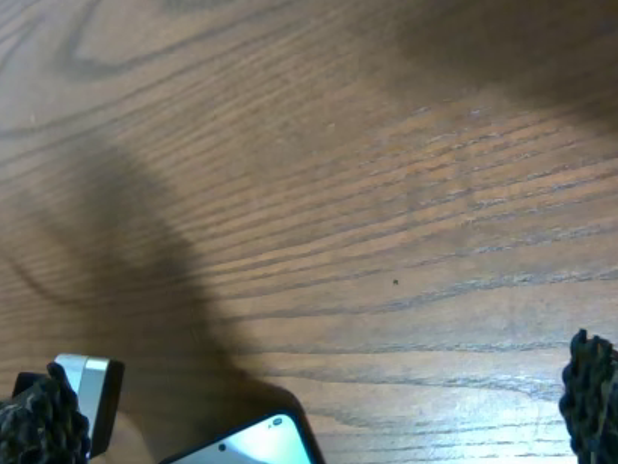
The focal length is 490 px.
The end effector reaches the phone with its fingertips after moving 2.2 cm left, 13.4 cm down and 9.7 cm forward.
